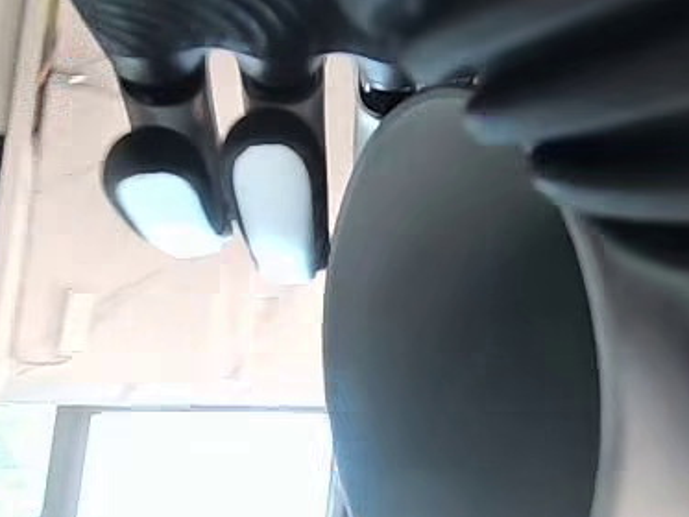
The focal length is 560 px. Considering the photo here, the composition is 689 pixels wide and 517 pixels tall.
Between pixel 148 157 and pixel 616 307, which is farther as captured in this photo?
pixel 148 157

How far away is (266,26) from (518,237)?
7.4 centimetres

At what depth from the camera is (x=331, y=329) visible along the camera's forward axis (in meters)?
0.145

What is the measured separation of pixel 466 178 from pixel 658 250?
5.9 cm

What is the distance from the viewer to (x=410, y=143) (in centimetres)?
11.3

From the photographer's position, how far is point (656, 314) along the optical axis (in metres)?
0.067

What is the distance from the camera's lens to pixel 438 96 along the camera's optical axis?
100 millimetres

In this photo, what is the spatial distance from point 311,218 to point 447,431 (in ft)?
0.189

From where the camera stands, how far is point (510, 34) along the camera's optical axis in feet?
0.190

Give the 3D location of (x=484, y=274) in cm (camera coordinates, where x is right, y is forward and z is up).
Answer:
(3.3, 13.1, -0.4)

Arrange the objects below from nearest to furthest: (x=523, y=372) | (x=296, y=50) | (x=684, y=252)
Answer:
(x=684, y=252) → (x=296, y=50) → (x=523, y=372)

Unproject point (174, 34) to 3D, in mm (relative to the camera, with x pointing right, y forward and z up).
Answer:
(-26, 86, 35)

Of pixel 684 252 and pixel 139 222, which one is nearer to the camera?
pixel 684 252

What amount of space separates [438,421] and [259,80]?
0.278ft

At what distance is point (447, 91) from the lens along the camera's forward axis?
9.7 centimetres

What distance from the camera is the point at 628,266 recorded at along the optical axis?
0.067 meters

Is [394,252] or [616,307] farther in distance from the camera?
[394,252]

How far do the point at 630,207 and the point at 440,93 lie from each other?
1.87 inches

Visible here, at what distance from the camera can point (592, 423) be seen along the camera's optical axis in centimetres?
12.0

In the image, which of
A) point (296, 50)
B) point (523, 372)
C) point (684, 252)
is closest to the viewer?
point (684, 252)

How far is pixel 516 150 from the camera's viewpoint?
4.31 inches

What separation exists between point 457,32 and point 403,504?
4.12 inches

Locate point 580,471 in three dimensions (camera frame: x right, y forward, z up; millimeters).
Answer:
(50, 118, -45)
